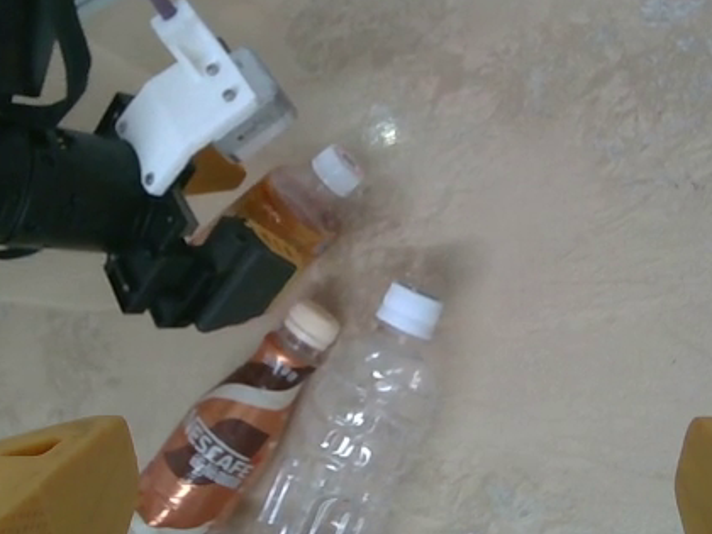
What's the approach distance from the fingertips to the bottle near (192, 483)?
19.8 cm
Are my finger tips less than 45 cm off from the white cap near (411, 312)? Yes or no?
yes
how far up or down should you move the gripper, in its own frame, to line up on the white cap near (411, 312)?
12.9 cm down
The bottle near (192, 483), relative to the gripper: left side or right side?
left
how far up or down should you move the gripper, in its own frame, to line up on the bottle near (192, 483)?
24.0 cm down
